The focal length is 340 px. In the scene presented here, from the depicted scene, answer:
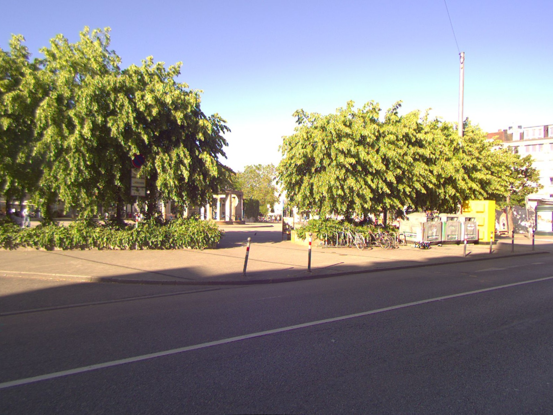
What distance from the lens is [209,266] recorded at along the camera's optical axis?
9486 millimetres

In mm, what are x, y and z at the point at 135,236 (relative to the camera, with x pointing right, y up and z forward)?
(-5469, -1065, 12992)

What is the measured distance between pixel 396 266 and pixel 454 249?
19.8 feet

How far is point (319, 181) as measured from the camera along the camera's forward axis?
1629 cm

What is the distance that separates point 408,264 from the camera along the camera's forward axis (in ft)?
37.5

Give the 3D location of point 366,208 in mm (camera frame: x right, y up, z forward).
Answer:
(4456, -53, 17049)

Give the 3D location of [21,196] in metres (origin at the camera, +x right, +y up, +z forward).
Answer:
(-9.53, 0.41, 12.33)

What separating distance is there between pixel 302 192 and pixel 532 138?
72687mm

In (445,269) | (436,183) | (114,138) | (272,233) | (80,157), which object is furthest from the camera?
(272,233)

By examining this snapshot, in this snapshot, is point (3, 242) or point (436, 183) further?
point (436, 183)

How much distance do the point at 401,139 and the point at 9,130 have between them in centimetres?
1761

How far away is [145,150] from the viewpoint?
1301 centimetres

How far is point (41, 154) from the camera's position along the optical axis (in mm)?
12260

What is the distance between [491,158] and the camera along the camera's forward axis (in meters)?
21.1

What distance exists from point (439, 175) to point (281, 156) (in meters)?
8.52

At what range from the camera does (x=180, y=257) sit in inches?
434

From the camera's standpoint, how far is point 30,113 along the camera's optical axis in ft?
38.8

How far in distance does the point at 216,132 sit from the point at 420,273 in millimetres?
9857

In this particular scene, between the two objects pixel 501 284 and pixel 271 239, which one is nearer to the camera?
pixel 501 284

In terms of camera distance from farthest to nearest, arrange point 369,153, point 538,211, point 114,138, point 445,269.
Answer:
point 538,211
point 369,153
point 114,138
point 445,269

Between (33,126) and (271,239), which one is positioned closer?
(33,126)

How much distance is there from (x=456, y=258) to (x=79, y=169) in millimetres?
14235

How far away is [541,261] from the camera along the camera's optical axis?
11922 mm
